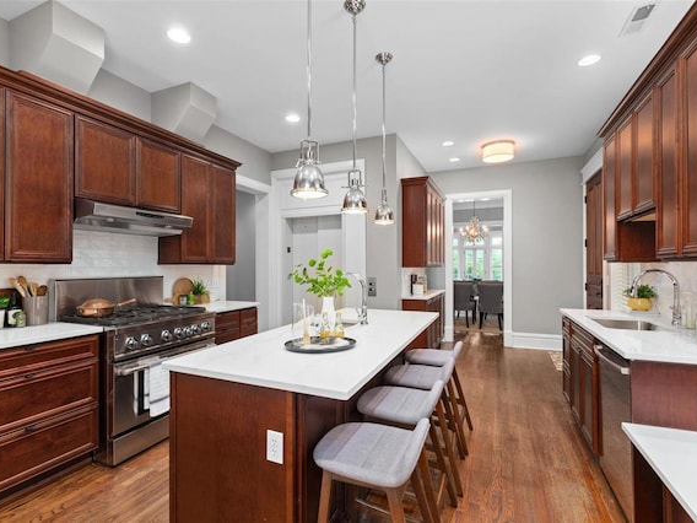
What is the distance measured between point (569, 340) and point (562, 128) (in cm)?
276

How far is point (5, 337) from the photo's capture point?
6.64 ft

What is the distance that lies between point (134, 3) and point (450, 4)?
2.03m

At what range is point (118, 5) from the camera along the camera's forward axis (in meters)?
2.30

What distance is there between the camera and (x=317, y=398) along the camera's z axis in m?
1.64

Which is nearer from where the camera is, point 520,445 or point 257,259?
point 520,445

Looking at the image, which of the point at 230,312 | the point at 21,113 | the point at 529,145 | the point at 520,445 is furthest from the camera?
the point at 529,145

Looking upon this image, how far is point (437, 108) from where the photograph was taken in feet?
12.8

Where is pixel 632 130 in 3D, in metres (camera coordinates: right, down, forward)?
(1.88, -0.86, 2.47)

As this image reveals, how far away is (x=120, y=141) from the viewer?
9.23ft

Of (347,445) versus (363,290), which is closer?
(347,445)

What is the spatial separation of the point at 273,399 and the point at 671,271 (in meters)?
3.10

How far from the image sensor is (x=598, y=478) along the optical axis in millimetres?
2360

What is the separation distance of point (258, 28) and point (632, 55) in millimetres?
2922

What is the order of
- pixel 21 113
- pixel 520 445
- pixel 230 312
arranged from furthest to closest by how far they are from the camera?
pixel 230 312 > pixel 520 445 > pixel 21 113

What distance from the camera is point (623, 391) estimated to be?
6.25ft

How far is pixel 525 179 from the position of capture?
602cm

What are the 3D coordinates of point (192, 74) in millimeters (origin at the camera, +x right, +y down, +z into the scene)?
(-1373, -1637, 3142)

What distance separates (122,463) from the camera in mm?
2446

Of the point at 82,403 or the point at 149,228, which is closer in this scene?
the point at 82,403

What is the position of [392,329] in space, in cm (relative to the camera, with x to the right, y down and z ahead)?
(30, 48, 258)

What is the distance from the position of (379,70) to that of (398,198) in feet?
6.22

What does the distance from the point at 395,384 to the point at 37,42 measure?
3.22 metres
